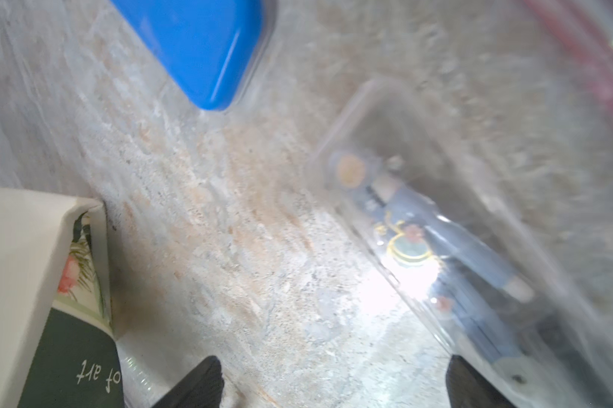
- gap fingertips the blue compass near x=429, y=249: 0.056 m
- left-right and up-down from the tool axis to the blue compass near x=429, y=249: 0.038 m to the right, then 0.035 m up
